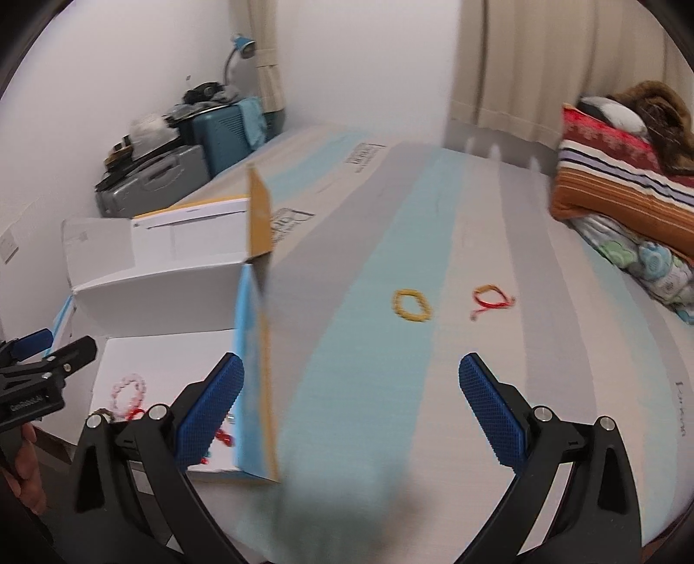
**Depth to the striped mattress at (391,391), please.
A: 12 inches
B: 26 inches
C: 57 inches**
A

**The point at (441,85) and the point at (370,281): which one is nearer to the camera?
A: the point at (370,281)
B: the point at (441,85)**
A

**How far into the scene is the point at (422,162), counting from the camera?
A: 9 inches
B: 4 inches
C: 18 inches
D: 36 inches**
D

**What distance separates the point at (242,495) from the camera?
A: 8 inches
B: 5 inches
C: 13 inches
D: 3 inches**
A

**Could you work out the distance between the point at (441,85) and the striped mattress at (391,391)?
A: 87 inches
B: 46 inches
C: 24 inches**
B

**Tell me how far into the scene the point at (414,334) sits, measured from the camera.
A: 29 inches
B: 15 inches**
B

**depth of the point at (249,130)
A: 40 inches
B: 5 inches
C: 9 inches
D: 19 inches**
A

